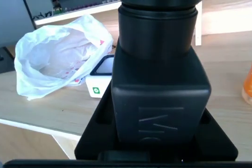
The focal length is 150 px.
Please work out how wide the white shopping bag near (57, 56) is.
Edge to edge, the white shopping bag near (57, 56) spans 31.7 cm.

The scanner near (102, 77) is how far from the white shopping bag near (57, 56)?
The white shopping bag near (57, 56) and the scanner near (102, 77) are 40.4 cm apart.

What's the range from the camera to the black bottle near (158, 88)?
The range from the camera to the black bottle near (158, 88) is 5.5 cm.

